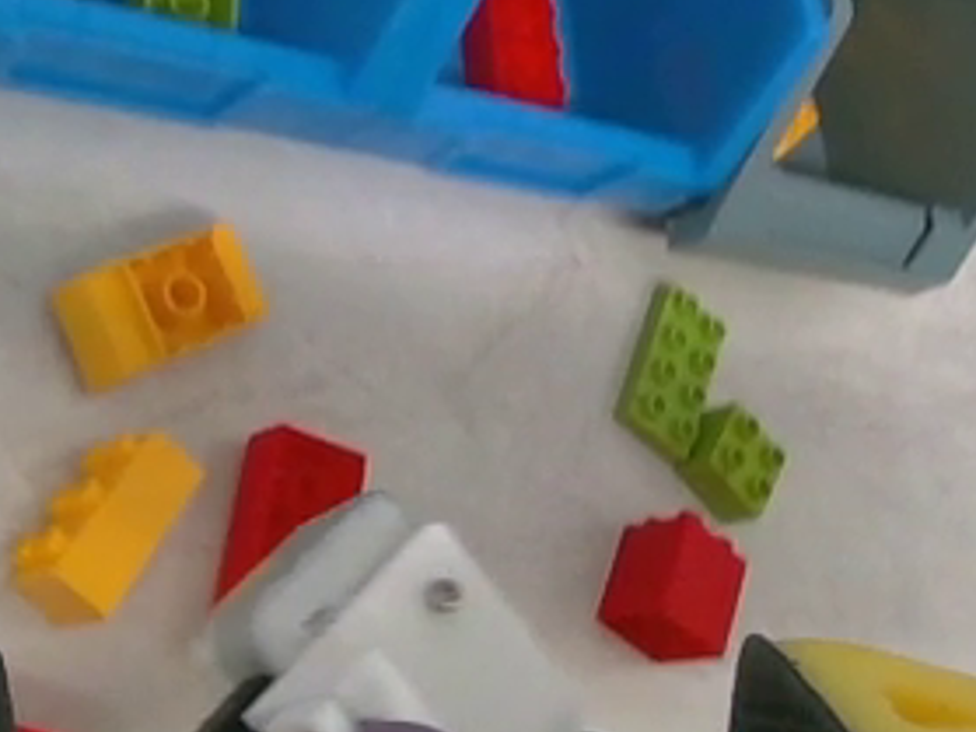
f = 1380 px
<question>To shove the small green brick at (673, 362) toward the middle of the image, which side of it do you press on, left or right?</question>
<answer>Right</answer>
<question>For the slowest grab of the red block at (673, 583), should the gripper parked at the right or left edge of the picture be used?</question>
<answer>Left</answer>
